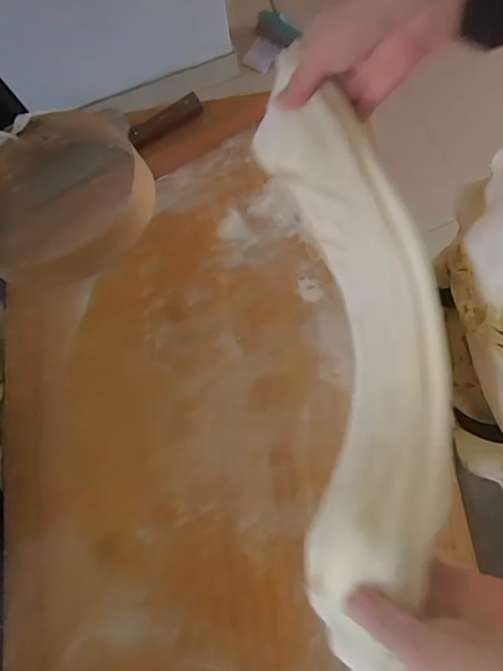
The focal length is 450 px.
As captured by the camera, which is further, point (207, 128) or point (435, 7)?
point (207, 128)

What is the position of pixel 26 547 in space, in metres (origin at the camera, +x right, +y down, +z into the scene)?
(-0.253, 0.234, 0.548)

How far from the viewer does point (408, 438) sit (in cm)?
34.8

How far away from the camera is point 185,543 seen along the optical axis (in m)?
0.55

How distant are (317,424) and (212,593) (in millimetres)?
217

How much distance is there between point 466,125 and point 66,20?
3.775 feet

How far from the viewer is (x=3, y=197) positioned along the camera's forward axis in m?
0.60

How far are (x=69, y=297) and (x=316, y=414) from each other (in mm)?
351

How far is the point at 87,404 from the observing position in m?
0.59

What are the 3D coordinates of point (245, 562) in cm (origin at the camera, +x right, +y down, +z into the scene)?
(-0.5, 25.2, 53.8)

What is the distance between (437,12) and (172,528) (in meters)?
0.56

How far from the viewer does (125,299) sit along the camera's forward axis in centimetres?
59.2

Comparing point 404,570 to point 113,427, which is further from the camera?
point 113,427

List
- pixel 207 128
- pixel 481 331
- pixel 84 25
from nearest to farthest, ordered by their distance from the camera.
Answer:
pixel 481 331 < pixel 207 128 < pixel 84 25

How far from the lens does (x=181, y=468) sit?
0.56 meters

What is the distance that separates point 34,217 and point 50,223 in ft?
0.09

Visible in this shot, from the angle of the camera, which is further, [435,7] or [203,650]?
[203,650]

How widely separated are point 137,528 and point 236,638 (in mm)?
160

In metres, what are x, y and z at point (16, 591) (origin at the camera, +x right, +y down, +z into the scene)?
(-0.256, 0.276, 0.538)

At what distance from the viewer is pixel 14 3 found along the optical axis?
105.1 cm

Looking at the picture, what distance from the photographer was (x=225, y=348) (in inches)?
22.93

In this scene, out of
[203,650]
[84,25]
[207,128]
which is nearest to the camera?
[203,650]

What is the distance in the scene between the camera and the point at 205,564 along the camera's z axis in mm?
542
